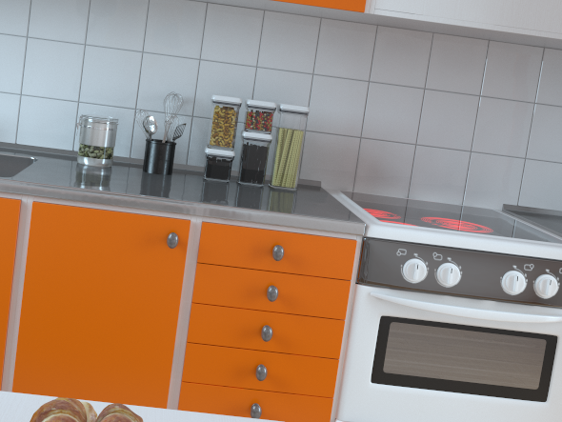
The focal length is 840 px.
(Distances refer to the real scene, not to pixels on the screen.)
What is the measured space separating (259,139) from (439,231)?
2.08ft

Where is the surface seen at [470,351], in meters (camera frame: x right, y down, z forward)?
(0.49, 0.36, 2.27)

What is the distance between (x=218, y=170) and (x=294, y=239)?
506 millimetres

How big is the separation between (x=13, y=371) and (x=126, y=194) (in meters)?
0.54

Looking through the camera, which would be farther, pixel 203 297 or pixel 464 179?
pixel 464 179

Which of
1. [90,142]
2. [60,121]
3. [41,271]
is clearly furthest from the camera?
[60,121]

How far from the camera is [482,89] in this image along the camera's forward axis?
9.32 feet

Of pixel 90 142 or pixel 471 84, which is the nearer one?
pixel 90 142

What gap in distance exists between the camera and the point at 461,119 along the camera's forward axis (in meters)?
2.85

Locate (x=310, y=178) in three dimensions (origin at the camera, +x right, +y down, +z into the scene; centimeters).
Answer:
(10, -11, 282)

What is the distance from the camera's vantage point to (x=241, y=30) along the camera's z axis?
8.88 ft

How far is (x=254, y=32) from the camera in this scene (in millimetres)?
2715

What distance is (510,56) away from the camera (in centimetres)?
283

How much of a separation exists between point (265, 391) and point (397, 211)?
26.0 inches

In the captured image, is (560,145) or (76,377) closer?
(76,377)

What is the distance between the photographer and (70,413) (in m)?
0.87

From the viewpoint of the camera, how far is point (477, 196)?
2899mm

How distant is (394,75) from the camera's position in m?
2.80

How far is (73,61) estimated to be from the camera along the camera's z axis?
2658 mm

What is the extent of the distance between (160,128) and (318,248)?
2.71 ft

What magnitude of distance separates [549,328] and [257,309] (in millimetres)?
761

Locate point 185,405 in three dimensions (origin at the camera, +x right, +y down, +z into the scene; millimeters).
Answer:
(-248, 499, 2194)

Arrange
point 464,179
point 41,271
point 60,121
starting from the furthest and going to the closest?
point 464,179 → point 60,121 → point 41,271
